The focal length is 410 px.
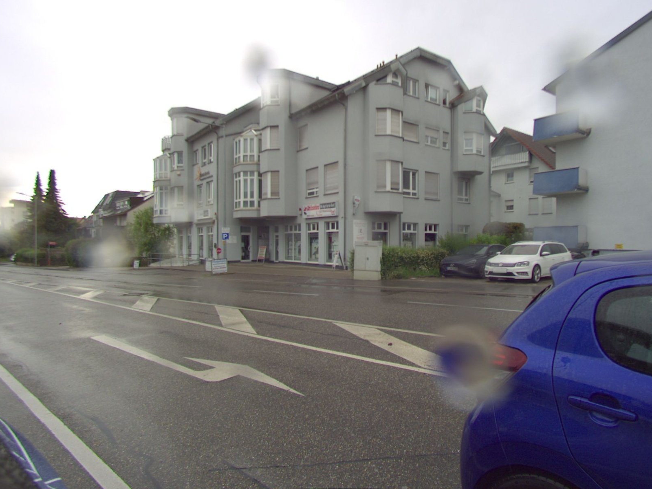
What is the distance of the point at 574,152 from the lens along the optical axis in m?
19.5

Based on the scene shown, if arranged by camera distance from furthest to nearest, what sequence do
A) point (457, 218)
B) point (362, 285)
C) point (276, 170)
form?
point (457, 218) → point (276, 170) → point (362, 285)

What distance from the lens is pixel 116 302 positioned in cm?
1190

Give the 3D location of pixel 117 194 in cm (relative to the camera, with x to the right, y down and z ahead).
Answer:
(-3681, -859, 7340)

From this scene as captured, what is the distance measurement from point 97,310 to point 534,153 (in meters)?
37.1

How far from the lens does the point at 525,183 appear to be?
1482 inches

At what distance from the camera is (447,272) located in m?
16.5

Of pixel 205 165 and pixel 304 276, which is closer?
pixel 304 276

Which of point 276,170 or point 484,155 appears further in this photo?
point 484,155

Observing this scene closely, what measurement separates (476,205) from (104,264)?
1304 inches

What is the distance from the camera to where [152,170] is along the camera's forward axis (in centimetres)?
3574

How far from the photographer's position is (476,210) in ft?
94.2

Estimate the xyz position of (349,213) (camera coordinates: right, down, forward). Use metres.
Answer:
(1.31, -1.63, 22.01)

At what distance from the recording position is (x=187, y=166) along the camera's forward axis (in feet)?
109

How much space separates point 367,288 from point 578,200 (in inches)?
490

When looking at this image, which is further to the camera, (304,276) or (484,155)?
(484,155)

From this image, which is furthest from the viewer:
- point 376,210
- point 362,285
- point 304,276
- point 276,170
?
point 276,170

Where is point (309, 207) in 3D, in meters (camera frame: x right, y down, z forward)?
(-1.00, -2.16, 24.69)

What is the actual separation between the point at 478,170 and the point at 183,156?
74.1 ft

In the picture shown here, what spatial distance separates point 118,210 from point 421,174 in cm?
5592

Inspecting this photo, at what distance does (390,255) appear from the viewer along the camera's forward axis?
16733 millimetres

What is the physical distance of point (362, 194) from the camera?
22.5 meters

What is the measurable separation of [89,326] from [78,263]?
38.1 meters
